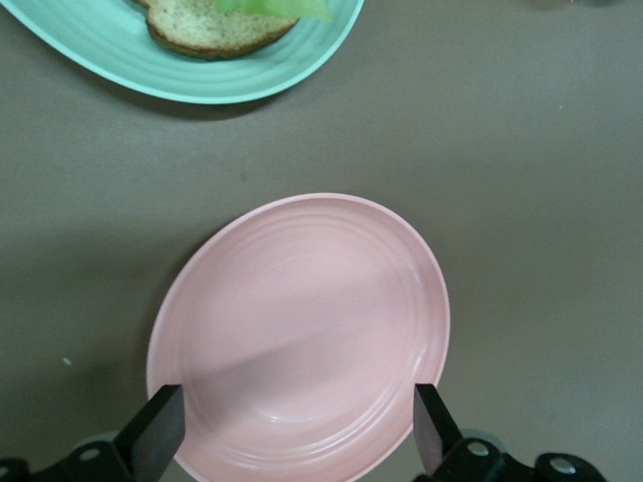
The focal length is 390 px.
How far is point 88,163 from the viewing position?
7.82 inches

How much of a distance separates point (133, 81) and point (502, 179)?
0.891 ft

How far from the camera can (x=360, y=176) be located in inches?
10.39

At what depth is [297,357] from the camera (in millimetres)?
260

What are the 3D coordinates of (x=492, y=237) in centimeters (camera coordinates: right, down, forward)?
(13.8, -0.7, 32.0)

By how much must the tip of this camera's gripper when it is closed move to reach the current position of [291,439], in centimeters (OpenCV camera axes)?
(-1.2, 6.9, 9.9)

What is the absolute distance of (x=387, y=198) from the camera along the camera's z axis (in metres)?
0.275

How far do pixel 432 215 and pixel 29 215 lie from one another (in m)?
0.249

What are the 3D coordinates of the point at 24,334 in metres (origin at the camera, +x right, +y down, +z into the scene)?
(-0.154, 0.046, 0.198)

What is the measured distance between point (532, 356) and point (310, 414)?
0.223 metres

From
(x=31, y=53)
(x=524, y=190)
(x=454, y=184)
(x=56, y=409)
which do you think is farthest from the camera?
(x=524, y=190)

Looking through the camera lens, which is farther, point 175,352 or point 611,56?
point 611,56

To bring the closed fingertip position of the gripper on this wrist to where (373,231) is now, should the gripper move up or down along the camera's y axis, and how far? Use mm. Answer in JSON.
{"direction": "up", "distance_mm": 71}

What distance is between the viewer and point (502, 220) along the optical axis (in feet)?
1.055

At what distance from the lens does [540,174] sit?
331 mm

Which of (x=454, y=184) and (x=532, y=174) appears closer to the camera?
(x=454, y=184)

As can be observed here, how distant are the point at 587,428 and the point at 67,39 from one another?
0.542m

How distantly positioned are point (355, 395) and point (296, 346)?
0.202 feet

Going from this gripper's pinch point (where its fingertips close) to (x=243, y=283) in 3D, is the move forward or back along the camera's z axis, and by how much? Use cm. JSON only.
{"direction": "forward", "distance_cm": 7.2}

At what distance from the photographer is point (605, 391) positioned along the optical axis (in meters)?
0.415

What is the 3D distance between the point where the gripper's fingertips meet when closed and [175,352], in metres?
0.088

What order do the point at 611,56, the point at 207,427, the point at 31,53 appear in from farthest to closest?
the point at 611,56 → the point at 207,427 → the point at 31,53

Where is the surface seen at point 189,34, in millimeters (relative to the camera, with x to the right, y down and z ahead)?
(-67, -105, 192)

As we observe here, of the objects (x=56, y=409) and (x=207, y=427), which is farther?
(x=207, y=427)

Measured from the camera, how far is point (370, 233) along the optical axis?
0.839 ft

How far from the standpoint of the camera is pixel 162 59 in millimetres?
196

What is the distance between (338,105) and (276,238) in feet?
0.310
